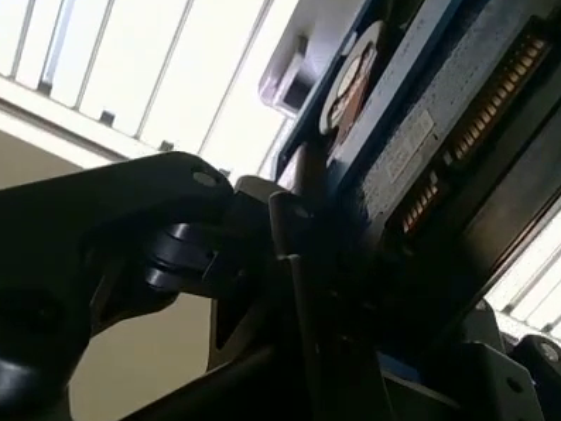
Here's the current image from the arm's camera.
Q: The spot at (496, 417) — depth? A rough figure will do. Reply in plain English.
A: 83 millimeters.
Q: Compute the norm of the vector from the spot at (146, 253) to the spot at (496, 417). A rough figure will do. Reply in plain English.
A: It comes to 66 millimeters.
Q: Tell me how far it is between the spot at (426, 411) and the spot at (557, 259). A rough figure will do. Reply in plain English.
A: The distance is about 345 millimeters.
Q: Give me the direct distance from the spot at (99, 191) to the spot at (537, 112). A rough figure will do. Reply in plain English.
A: The distance is about 74 millimeters.
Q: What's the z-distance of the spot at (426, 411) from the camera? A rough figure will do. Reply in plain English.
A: Estimated at 89 millimeters.
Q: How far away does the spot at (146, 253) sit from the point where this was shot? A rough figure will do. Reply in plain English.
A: 104 millimeters.
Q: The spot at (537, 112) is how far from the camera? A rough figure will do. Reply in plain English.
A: It's about 90 millimeters away.
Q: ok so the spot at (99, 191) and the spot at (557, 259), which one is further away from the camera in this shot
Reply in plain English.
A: The spot at (557, 259) is the more distant one.
